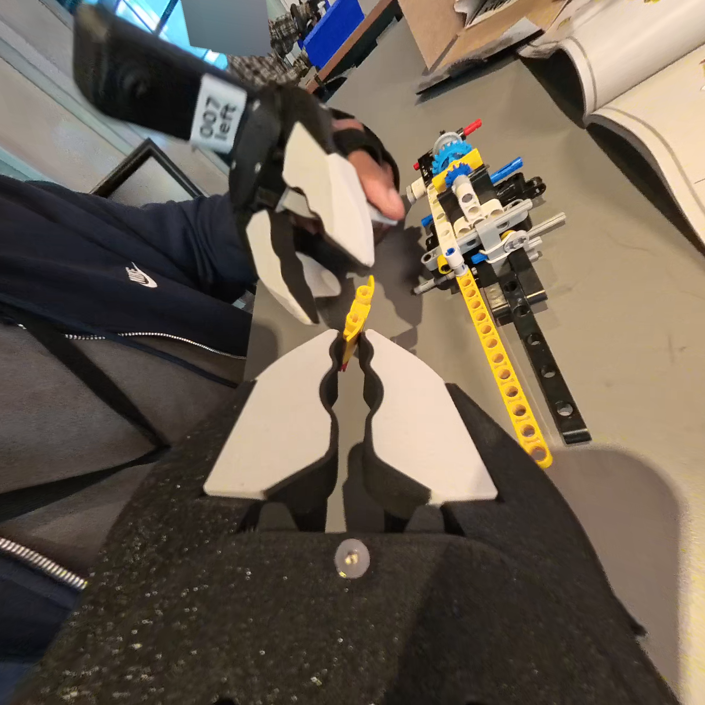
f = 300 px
Is pixel 524,91 farther from the camera than pixel 299,80, or is it the other way around? Use a full sentence. -> Of pixel 524,91 and pixel 299,80, the more remote from the camera is pixel 299,80.
Ranking pixel 320,480 and pixel 67,113 by distance from the camera, which comes out farther? Use a full sentence. -> Of pixel 320,480 and pixel 67,113, the one with the larger depth is pixel 67,113.
Looking at this photo, what's the depth of pixel 590,172? Use a full sentence. -> Along the camera's viewing axis, pixel 590,172 is 6.5 inches out.
Distance from pixel 299,80 to pixel 525,273? Tell me briefly. -> Straight-line distance, pixel 525,273 to pixel 299,80: 83.0 inches.
How far back from the lens is pixel 525,273? Use a full sentence. -> From the lens, pixel 525,273 is about 5.7 inches away.
Pixel 21,135 — depth? Use a full sentence. -> Along the camera's viewing axis, pixel 21,135 is 80.5 inches out.
So how far is pixel 21,135 from pixel 524,91? Use a full sentence. -> A string stretched from pixel 21,135 to pixel 524,91 would measure 129.6 inches.
